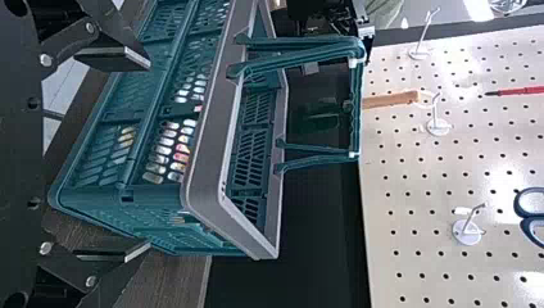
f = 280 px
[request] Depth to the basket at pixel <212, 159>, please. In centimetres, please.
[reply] It's about 19.2 centimetres away.
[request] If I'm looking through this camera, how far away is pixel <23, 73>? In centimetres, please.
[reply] Estimated at 7.5 centimetres.
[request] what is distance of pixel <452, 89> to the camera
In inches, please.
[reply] I'd estimate 19.9 inches.
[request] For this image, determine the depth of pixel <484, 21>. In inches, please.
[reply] The depth is 23.1 inches.
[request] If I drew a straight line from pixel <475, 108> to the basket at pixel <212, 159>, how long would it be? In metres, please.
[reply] The distance is about 0.485 metres.
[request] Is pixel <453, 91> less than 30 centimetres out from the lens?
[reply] No.
